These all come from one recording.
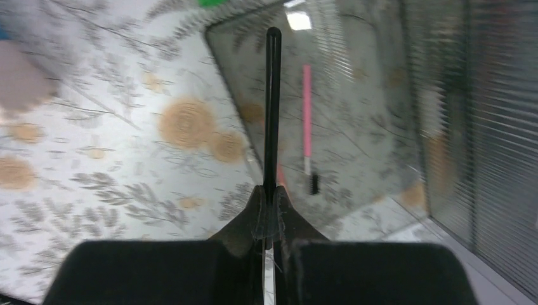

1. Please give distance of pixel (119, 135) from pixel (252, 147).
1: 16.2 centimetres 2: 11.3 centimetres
2
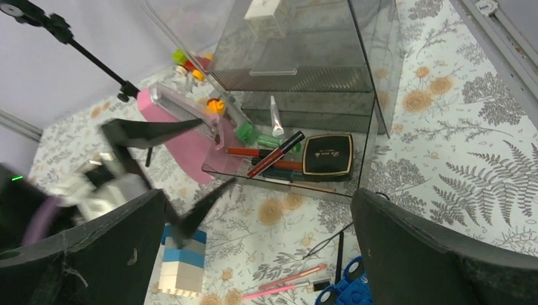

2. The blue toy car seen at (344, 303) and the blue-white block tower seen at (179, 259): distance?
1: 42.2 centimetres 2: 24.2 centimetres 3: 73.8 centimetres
2
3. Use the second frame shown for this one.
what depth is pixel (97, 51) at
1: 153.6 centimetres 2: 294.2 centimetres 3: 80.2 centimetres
3
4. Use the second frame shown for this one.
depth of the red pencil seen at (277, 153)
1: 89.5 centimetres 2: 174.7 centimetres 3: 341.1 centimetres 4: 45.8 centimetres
4
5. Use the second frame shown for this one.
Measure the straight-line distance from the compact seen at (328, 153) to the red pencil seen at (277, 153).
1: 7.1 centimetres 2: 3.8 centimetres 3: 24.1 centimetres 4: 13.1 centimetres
1
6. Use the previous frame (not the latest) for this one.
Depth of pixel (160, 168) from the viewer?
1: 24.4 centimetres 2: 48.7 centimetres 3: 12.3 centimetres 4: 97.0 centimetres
1
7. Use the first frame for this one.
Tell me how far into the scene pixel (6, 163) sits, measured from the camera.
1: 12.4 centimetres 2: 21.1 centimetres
2
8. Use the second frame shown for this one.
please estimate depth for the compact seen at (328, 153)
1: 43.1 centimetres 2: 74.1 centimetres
1
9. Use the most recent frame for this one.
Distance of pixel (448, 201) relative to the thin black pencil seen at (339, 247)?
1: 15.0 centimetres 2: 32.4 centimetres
1
